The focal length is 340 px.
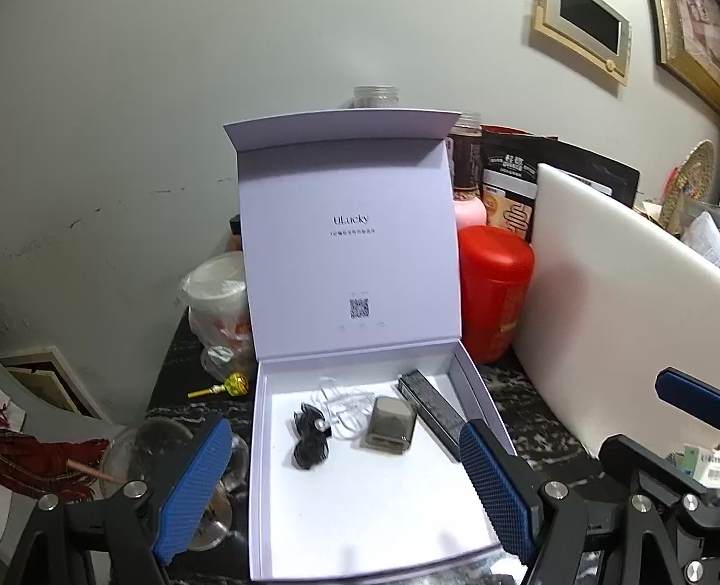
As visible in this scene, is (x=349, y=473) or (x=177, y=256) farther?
(x=177, y=256)

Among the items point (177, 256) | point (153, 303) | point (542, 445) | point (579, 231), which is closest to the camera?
point (579, 231)

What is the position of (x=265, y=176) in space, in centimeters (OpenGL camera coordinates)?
(-9.5, 12.2, -32.3)

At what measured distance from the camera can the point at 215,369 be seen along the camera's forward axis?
1.224 feet

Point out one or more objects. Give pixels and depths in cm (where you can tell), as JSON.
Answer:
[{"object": "loose clear cable", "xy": [344, 405]}, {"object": "white board", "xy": [617, 309], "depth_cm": 24.2}, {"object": "pink bottle", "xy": [470, 211], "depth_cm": 41.3}, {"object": "white box", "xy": [475, 386], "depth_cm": 32.3}, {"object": "glass bowl", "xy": [148, 446]}, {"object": "long black bar", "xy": [434, 413], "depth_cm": 32.1}]

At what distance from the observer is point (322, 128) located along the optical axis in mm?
302

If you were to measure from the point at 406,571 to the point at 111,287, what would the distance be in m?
0.65

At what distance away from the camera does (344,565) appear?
0.21 metres

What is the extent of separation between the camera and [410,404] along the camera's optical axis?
31.1 centimetres

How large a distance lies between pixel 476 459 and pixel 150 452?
24.7 centimetres

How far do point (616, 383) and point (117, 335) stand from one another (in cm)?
84.0

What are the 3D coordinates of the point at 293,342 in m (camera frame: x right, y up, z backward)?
(-0.068, -0.052, -0.340)

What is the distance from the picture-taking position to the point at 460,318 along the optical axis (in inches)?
14.20

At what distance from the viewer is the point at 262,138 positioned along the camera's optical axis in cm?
30.0

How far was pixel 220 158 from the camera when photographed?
440 mm

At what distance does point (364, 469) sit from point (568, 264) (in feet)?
0.95

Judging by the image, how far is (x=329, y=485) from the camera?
0.28 m

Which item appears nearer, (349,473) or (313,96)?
(349,473)
